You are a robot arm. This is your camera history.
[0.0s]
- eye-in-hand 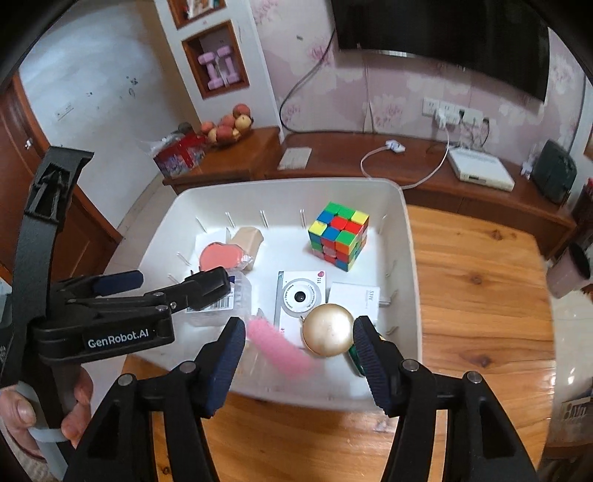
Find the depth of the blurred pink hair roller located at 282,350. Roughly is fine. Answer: About 211 mm.
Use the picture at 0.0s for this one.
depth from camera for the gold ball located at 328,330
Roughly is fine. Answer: About 211 mm.
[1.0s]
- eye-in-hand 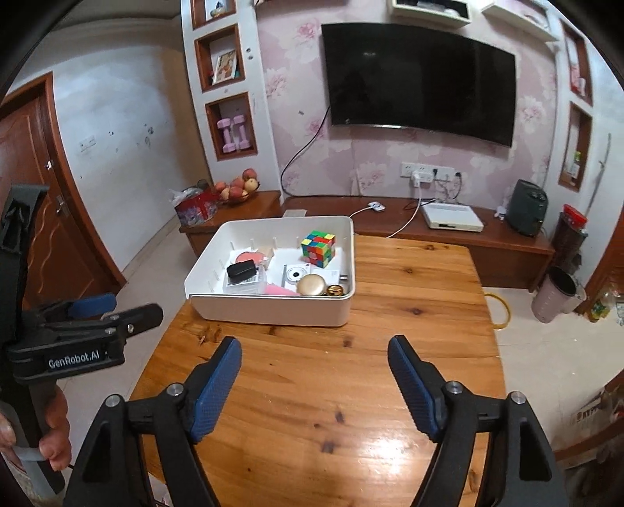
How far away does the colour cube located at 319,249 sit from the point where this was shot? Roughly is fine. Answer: About 498 mm.
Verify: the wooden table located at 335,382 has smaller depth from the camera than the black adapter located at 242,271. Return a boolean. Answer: True
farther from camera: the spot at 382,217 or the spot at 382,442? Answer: The spot at 382,217.
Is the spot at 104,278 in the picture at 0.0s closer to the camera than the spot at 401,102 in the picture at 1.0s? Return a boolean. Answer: True
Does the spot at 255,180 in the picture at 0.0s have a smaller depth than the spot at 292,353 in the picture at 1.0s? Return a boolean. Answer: False
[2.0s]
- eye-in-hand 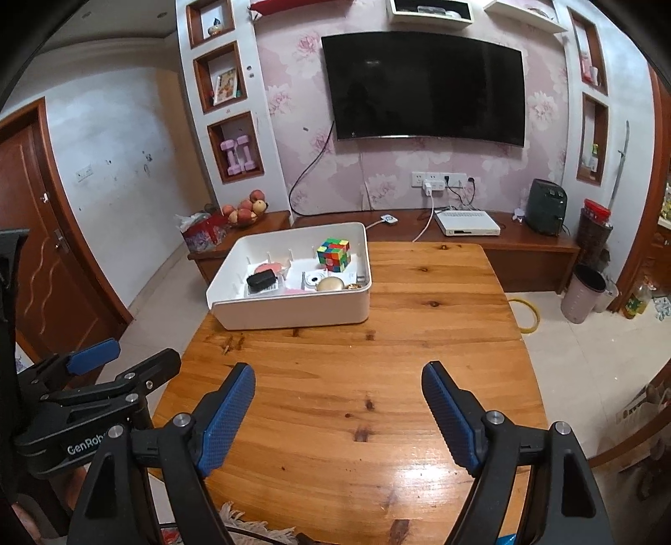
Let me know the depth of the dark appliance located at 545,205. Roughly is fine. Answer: About 1033 mm.
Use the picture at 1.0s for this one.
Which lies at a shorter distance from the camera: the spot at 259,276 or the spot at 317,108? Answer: The spot at 259,276.
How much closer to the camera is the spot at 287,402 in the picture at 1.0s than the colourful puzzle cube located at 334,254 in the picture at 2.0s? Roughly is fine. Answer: 232 mm.
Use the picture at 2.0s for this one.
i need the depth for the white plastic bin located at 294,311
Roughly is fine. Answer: About 440 mm.
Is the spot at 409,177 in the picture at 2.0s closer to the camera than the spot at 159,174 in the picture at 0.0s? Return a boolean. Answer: True
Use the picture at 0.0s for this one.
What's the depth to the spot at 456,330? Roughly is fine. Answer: About 222 mm.
